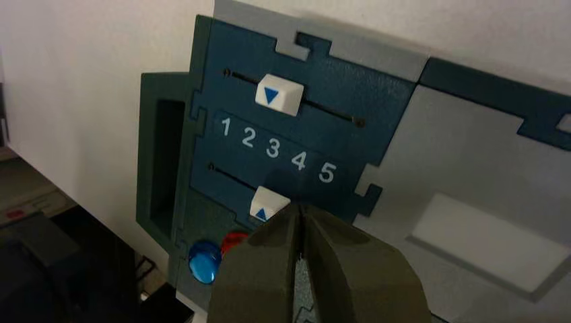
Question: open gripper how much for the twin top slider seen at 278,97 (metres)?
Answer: 0.020 metres

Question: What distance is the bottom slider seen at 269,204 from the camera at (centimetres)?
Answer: 14.5 centimetres

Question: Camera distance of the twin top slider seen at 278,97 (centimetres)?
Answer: 12.0 centimetres

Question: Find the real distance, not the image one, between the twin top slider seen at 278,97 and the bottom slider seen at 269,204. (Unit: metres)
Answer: 0.055 metres

